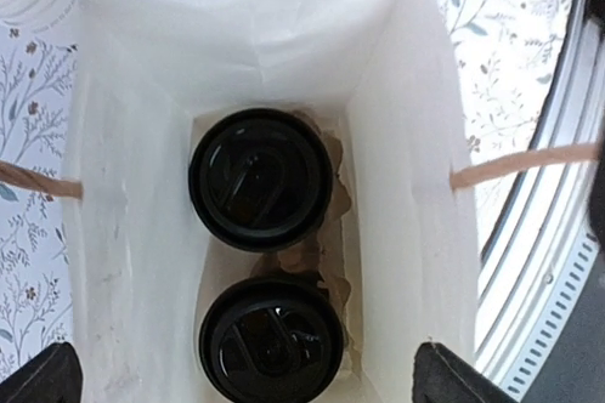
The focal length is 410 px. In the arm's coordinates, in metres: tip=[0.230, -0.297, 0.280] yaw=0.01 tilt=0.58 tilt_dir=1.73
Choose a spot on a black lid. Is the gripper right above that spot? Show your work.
Black lid: pixel (270, 336)
Going straight down, the gripper lands at: (270, 279)
Gap right in the picture ≈ 0.000 m
Gap up in the picture ≈ -0.035 m
Picture right, in the arm's axes = (cos(yaw), sin(yaw)) = (cos(0.01), sin(0.01)) = (1.000, 0.010)
Picture up, in the arm's axes = (-sin(yaw), cos(yaw)) = (-0.010, 1.000)
Move = gap right · picture right + gap up · picture up = 0.000 · (1.000, 0.010) + (-0.035) · (-0.010, 1.000) = (0.000, -0.035) m
New position = tip + move = (0.230, -0.297) + (0.000, -0.035) = (0.230, -0.332) m
Distance to move = √(0.000² + (-0.035)²) = 0.035 m
Lined up (within 0.02 m)? 0.035 ≥ 0.02, so no
